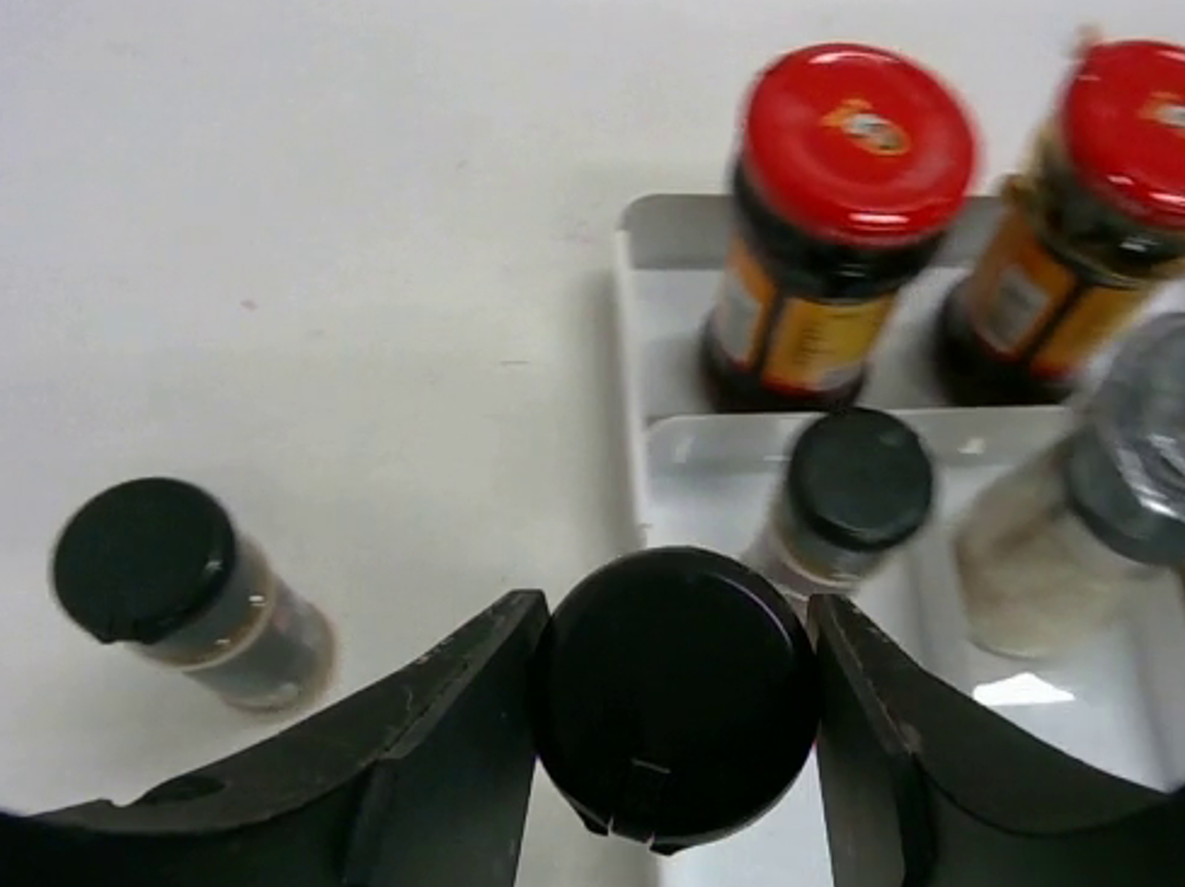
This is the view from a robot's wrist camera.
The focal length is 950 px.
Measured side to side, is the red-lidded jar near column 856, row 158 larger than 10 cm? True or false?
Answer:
False
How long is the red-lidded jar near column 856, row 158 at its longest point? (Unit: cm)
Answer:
11.4
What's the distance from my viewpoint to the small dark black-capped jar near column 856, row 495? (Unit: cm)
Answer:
24.0
